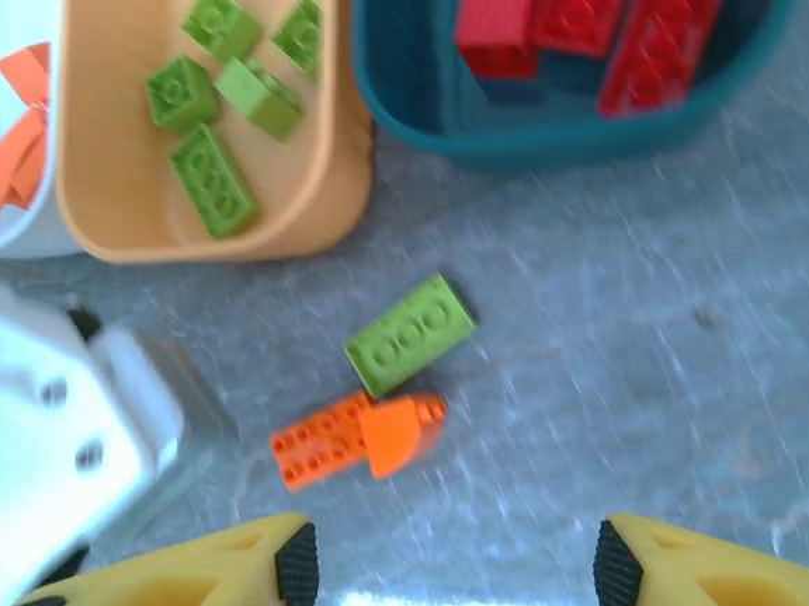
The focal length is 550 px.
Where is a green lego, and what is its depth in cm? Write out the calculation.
Position in the image: (430, 321)
Edge pixels: (359, 374), (458, 300)
Span in the image = √((458 - 359)² + (374 - 300)²) = 124 px
Actual span ≈ 6.4 cm
Depth = focal length · actual span / span in the image = 550 · 6.4 / 124 = 28.4 cm
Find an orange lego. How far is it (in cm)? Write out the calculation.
Position in the image: (402, 428)
Edge pixels: (367, 444), (442, 425)
Span in the image = √((442 - 367)² + (444 - 425)²) = 77 px
Actual span ≈ 3.7 cm
Depth = focal length · actual span / span in the image = 550 · 3.7 / 77 = 26.4 cm
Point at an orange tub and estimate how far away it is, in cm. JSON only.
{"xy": [128, 209], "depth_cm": 30.1}
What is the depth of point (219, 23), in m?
0.305
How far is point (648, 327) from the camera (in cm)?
24.7
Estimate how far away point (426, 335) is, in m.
0.271
